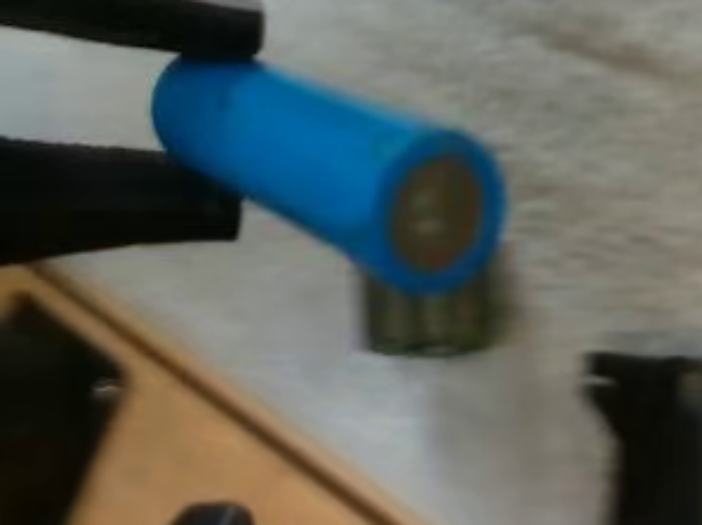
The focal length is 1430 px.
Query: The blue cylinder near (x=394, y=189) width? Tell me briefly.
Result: In reality, the blue cylinder near (x=394, y=189) is 1.7 cm wide.
